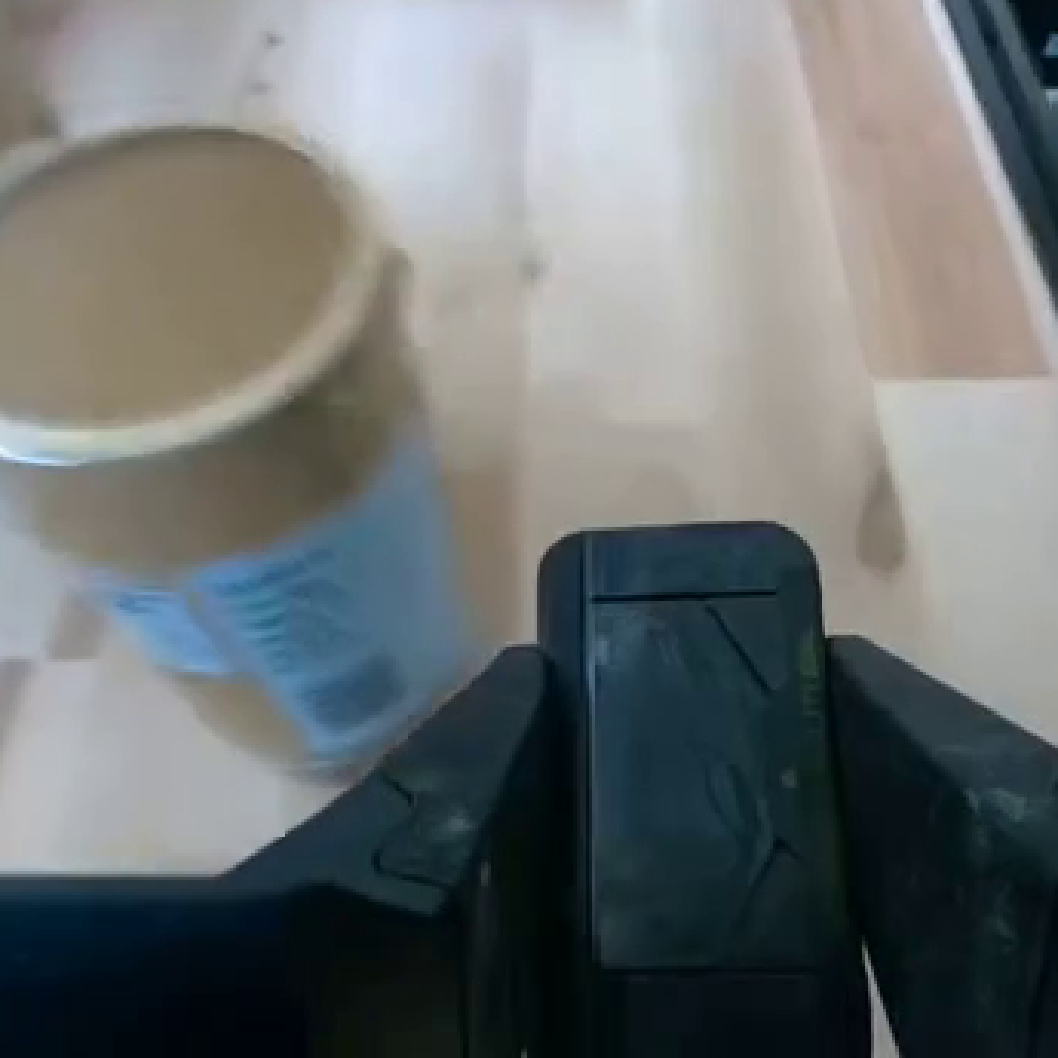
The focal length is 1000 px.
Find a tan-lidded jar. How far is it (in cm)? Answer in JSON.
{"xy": [139, 338], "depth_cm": 13.2}
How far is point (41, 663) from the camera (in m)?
0.214
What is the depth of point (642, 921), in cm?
8.4
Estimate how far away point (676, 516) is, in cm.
23.5
